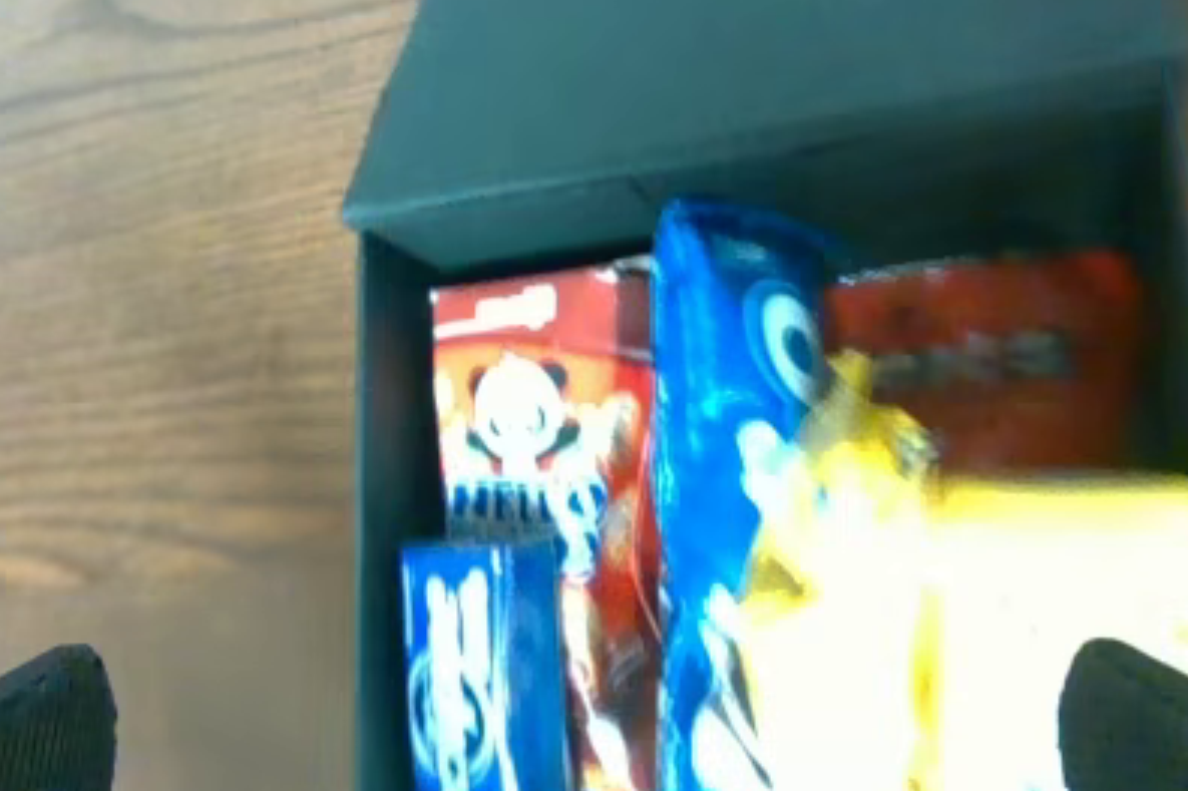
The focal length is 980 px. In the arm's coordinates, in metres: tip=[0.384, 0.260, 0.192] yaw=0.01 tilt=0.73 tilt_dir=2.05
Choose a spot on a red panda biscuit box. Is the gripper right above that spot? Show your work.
Red panda biscuit box: at (539, 335)
Going straight down, the gripper lands at: (776, 645)
Offset right in the image ≈ -0.065 m
Offset up in the image ≈ 0.074 m
Image right, in the arm's axes = (cos(yaw), sin(yaw)) = (cos(0.01), sin(0.01)) = (1.000, 0.010)
Image up, in the arm's axes = (-sin(yaw), cos(yaw)) = (-0.010, 1.000)
Move = offset right × image right + offset up × image up = -0.065 × (1.000, 0.010) + 0.074 × (-0.010, 1.000) = (-0.066, 0.073) m
New position = tip + move = (0.384, 0.260) + (-0.066, 0.073) = (0.318, 0.333) m
Length of the move = √((-0.066)² + 0.073²) = 0.098 m
Lined up (within 0.02 m)? 0.098 ≥ 0.02, so no
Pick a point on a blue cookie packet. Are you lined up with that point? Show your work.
Blue cookie packet: at (479, 590)
Going straight down, the gripper lands at: (776, 645)
Offset right in the image ≈ -0.072 m
Offset up in the image ≈ 0.009 m
Image right, in the arm's axes = (cos(yaw), sin(yaw)) = (cos(0.01), sin(0.01)) = (1.000, 0.010)
Image up, in the arm's axes = (-sin(yaw), cos(yaw)) = (-0.010, 1.000)
Move = offset right × image right + offset up × image up = -0.072 × (1.000, 0.010) + 0.009 × (-0.010, 1.000) = (-0.072, 0.008) m
New position = tip + move = (0.384, 0.260) + (-0.072, 0.008) = (0.312, 0.268) m
Length of the move = √((-0.072)² + 0.008²) = 0.072 m
Lined up (within 0.02 m)? 0.072 ≥ 0.02, so no
